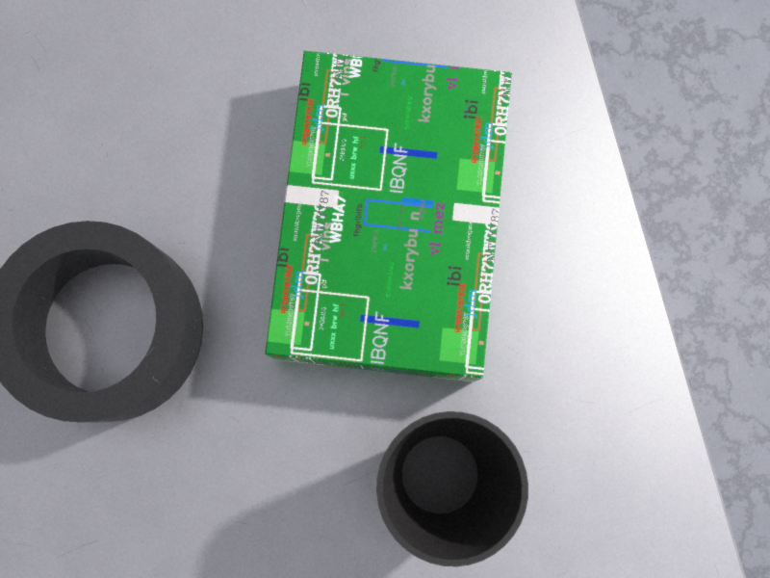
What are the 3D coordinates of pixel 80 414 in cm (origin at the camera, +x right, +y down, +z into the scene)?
(-15.8, 6.5, 47.3)

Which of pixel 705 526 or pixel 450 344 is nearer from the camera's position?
pixel 450 344

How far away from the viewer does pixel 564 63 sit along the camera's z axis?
54.9cm

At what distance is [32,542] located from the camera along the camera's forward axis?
0.511 meters

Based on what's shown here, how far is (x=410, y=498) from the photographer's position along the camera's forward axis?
51.0 centimetres

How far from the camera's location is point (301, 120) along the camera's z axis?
493 mm

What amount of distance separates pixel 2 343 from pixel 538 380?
29.3 centimetres

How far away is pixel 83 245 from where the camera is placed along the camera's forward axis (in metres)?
0.485

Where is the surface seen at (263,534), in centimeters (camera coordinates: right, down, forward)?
(-6.8, 13.7, 51.1)

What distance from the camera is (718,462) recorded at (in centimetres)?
133.3

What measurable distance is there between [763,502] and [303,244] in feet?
3.553

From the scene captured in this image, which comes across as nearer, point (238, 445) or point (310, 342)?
point (310, 342)

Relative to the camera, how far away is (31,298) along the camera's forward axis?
0.499 m

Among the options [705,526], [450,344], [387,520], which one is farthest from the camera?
[705,526]

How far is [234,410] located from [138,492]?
0.070m

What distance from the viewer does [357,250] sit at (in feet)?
1.584

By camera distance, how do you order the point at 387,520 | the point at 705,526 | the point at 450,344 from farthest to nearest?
1. the point at 705,526
2. the point at 450,344
3. the point at 387,520

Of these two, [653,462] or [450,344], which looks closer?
[450,344]

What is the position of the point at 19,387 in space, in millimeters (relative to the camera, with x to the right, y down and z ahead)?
(-190, 51, 475)

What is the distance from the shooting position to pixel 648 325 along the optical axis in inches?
20.76

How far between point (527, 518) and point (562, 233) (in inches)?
6.49

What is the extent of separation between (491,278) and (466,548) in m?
0.139

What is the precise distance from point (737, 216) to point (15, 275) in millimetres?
1166
